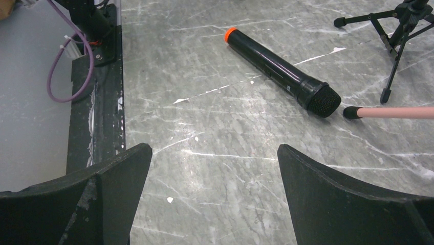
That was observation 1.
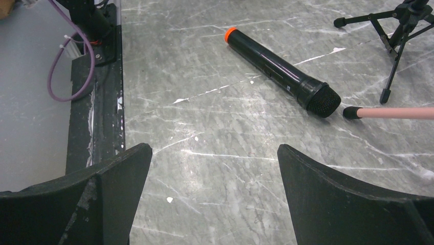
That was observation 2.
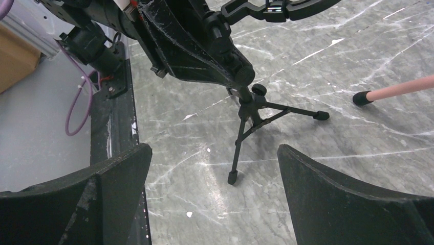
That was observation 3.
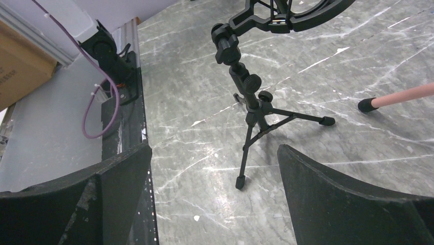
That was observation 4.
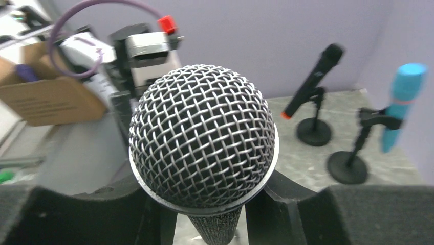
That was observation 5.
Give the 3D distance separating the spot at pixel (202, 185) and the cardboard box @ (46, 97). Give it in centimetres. Approximately 104.5 cm
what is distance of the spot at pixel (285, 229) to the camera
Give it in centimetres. Approximately 4.8 cm
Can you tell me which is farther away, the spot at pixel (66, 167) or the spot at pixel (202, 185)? The spot at pixel (66, 167)
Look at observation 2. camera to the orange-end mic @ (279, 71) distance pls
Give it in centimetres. Approximately 36.3 cm
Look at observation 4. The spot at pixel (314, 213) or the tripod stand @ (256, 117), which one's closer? The spot at pixel (314, 213)
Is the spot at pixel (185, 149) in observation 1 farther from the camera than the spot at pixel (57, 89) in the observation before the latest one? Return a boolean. False
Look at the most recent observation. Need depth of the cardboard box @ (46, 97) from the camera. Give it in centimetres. Approximately 85.6 cm
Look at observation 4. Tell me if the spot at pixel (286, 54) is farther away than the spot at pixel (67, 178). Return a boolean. True
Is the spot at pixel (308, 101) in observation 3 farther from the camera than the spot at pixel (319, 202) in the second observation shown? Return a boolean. True
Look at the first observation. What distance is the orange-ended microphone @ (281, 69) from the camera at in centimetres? Approximately 36.2 cm
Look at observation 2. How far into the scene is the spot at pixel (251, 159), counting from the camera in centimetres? Approximately 34.8 cm
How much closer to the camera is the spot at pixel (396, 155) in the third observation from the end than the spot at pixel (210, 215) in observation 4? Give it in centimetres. 6.1 cm
